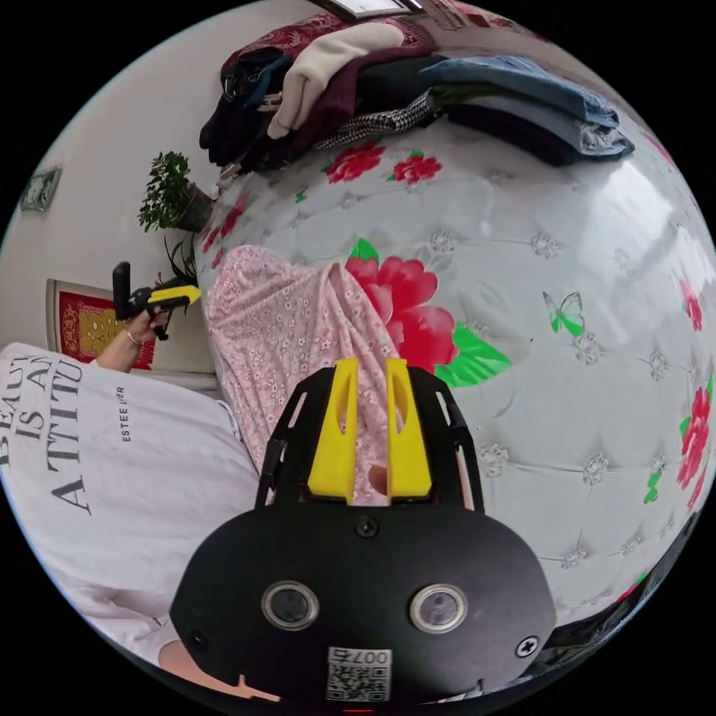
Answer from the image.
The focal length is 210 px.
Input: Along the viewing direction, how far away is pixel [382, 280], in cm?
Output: Roughly 26.5 centimetres.
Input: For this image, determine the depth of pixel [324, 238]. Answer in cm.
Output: Close to 32.6 centimetres.
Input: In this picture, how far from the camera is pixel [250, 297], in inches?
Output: About 13.2 inches.
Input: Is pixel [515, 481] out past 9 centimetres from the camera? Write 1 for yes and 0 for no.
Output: 1
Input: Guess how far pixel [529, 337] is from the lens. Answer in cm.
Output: Approximately 17.7 centimetres.
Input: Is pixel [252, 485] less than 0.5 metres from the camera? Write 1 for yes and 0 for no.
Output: 1
